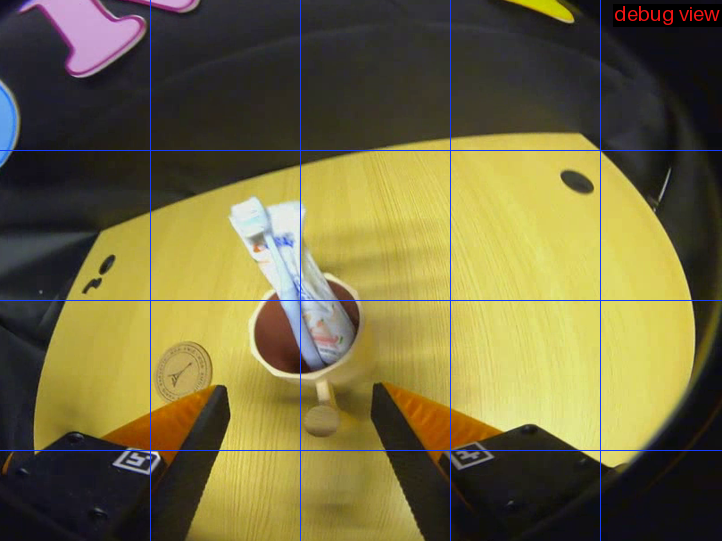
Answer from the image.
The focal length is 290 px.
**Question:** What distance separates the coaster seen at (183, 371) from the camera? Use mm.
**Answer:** I'd estimate 267 mm.

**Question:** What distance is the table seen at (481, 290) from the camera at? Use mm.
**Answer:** The table seen at (481, 290) sits about 270 mm away.

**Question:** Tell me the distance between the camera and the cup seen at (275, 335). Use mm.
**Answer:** That's 199 mm.

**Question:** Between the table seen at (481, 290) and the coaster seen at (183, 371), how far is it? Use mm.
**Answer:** I get 340 mm.

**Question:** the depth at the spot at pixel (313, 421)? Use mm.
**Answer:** Close to 140 mm.

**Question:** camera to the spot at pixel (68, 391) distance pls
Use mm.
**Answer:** Approximately 247 mm.

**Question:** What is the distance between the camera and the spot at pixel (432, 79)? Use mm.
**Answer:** Approximately 280 mm.

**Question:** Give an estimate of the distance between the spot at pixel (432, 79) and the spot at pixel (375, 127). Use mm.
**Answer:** Estimated: 119 mm.

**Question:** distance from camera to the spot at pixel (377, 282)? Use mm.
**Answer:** Around 298 mm.

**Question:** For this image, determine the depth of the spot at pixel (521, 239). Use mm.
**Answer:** 292 mm.

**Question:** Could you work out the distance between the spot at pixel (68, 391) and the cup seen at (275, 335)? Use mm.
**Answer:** Approximately 463 mm.

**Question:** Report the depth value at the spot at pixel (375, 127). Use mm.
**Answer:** Roughly 358 mm.

